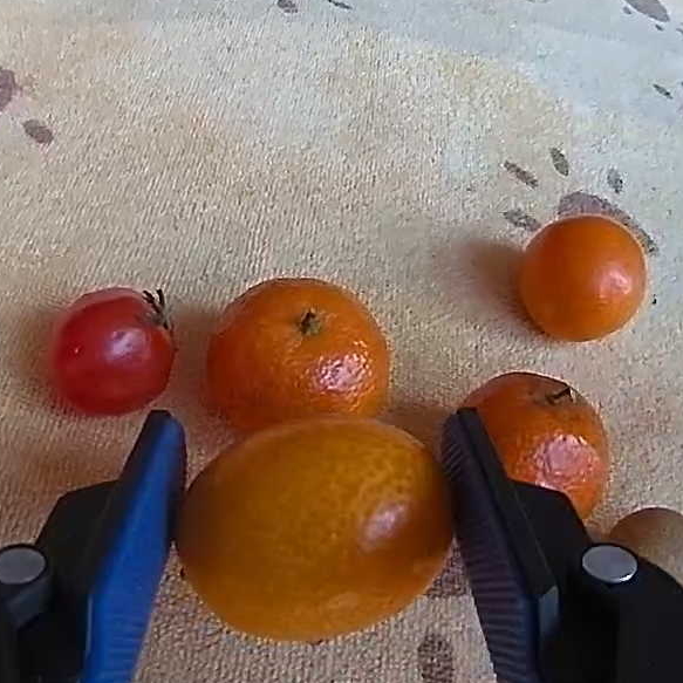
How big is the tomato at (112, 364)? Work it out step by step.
True span ≈ 2.7 cm
Endpoints: (112, 288), (112, 414)
Apparent span = 414 − 288 = 126 px
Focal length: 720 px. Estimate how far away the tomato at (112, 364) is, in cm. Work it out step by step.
Distance = focal length × true span / apparent span = 720 × 2.7 / 126 = 15.4 cm
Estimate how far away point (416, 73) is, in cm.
28.4
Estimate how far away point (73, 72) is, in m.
0.245
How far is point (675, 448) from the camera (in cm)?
18.7
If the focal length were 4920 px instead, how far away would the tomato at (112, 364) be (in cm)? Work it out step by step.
Distance = focal length × true span / apparent span = 4920 × 2.7 / 126 = 105.4 cm
